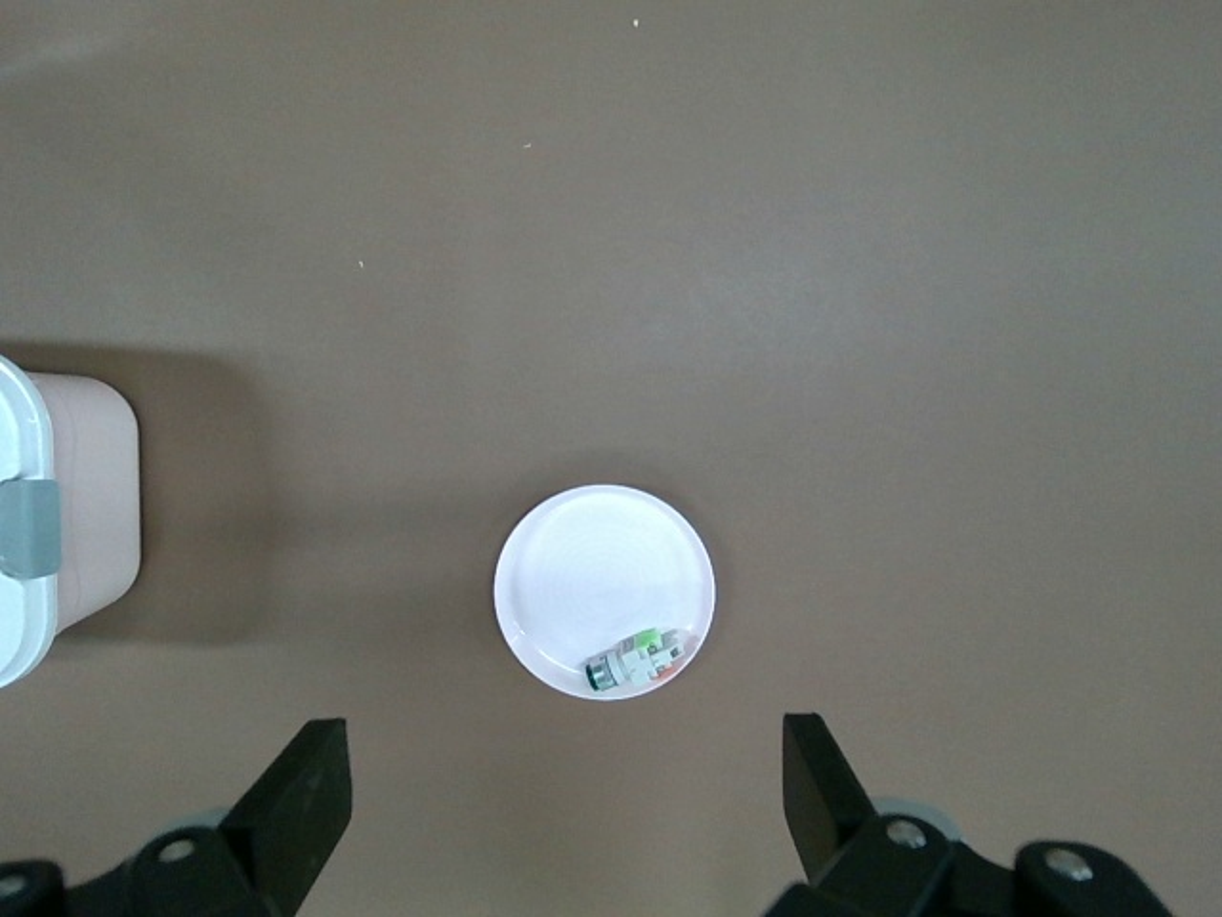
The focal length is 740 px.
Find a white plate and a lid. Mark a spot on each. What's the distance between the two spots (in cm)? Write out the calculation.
White plate: at (600, 564), depth: about 63.0 cm
Lid: at (27, 488), depth: about 47.2 cm
Offset across the image: about 37.3 cm
Depth offset = 63.0 - 47.2 = 15.8 cm
Straight-line distance = sqrt(offset across the image^2 + depth offset^2) = sqrt(37.3^2 + 15.8^2) = 40.5 cm
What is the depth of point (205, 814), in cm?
65.8
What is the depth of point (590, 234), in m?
0.602
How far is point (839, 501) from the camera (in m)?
0.620
